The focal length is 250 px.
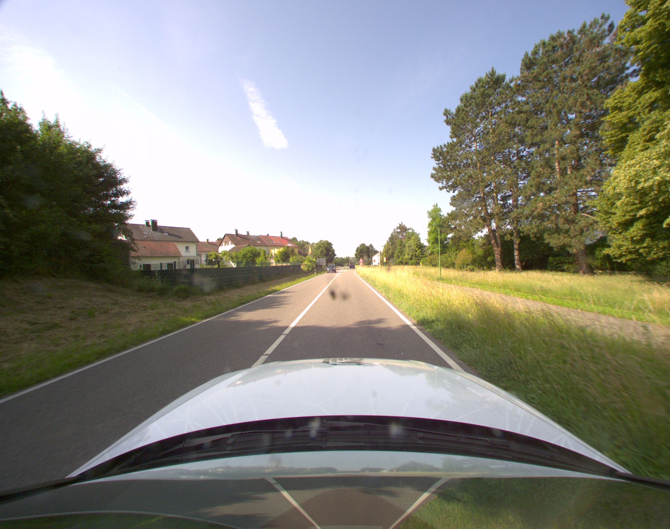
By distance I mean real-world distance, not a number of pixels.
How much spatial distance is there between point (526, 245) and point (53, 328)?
3835 cm

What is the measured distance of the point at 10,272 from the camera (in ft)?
25.5

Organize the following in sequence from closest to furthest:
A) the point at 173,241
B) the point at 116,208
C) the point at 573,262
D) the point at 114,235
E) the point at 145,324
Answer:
the point at 145,324 → the point at 114,235 → the point at 116,208 → the point at 573,262 → the point at 173,241

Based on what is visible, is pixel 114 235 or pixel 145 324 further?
pixel 114 235

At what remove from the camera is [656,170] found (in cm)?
834

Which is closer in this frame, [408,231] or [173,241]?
[173,241]

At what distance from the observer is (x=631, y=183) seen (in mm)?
9049

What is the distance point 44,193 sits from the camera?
366 inches

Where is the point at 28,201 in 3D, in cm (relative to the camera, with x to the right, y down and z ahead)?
(-1069, -208, 862)

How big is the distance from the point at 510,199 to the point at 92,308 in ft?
132

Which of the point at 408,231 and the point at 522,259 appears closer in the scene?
the point at 522,259

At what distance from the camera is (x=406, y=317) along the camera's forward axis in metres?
7.28

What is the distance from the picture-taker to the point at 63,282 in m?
9.15

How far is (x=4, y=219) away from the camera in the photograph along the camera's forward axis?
6483mm

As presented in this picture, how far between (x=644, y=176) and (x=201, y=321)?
15655 millimetres

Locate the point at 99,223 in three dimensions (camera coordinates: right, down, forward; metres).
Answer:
(-11.12, -1.82, 11.63)

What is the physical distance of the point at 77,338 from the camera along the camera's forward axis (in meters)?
5.86

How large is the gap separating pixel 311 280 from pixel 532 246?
85.8 feet

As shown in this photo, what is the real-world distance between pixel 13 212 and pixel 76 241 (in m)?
3.26

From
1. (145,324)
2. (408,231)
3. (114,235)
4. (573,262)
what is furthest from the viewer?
(408,231)

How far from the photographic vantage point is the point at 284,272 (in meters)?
30.8

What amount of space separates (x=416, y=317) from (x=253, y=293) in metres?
11.0

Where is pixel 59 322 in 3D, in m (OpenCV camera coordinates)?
(-7.69, 1.62, 6.88)
